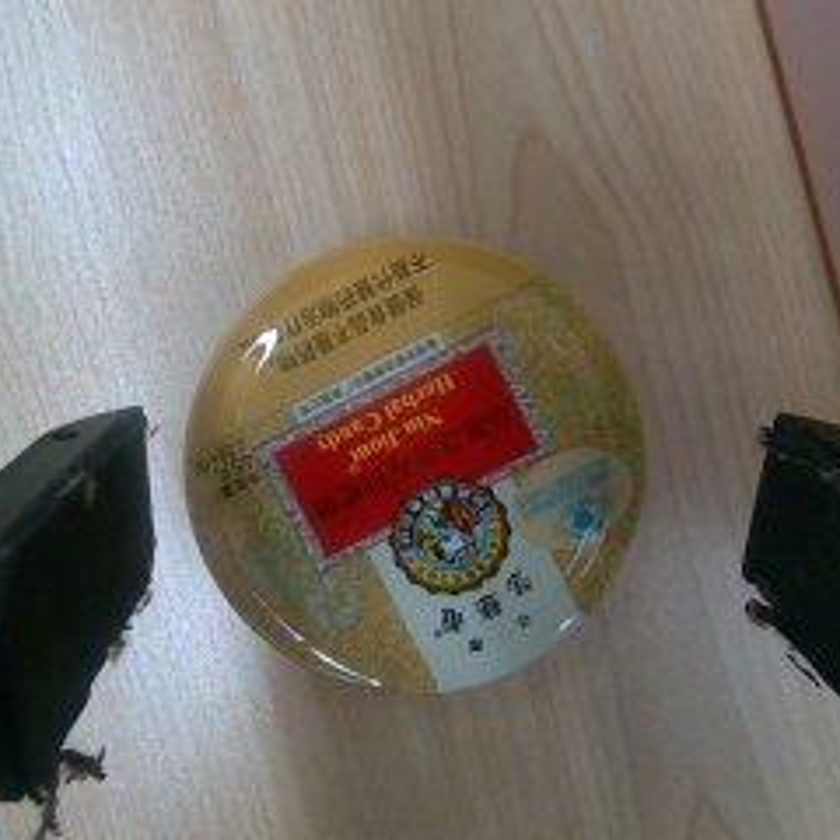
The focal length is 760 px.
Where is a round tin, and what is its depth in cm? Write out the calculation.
Position in the image: (414, 470)
Endpoints: (187, 465), (642, 465)
Size in pixels = 642 - 187 = 455 px
Physical size ~ 6.9 cm
Depth = focal length * physical size / size in pixels = 760 * 6.9 / 455 = 11.5 cm
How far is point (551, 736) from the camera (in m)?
0.143
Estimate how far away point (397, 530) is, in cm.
11.6
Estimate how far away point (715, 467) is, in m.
0.140
